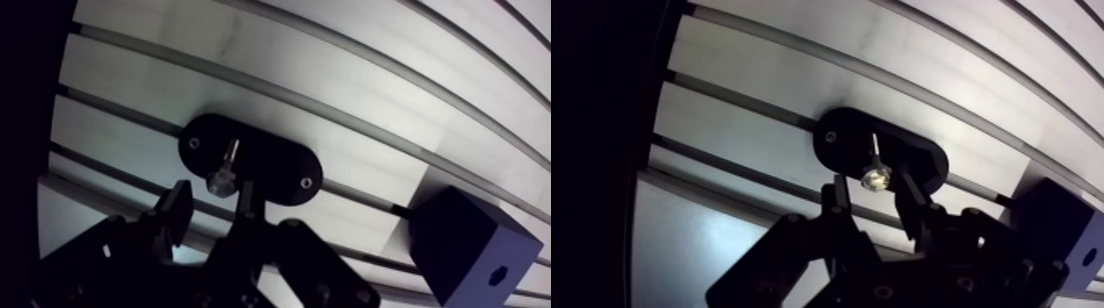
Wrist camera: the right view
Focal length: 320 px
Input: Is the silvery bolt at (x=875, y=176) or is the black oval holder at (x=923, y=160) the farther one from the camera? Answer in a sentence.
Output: In this photo, of the silvery bolt at (x=875, y=176) and the black oval holder at (x=923, y=160), the more distant one is the black oval holder.
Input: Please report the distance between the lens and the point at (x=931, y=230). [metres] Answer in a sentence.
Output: From the lens, the point at (x=931, y=230) is about 0.116 m away.
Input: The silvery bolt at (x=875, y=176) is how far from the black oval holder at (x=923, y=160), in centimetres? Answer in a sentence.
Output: The estimated distance from the silvery bolt at (x=875, y=176) to the black oval holder at (x=923, y=160) is 5.9 cm.
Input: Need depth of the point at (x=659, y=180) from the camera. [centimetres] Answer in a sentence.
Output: The range from the camera to the point at (x=659, y=180) is 21.9 cm.
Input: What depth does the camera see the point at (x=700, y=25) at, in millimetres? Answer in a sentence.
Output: The estimated depth of the point at (x=700, y=25) from the camera is 191 mm.
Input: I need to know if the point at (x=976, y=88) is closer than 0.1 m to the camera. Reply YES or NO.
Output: NO
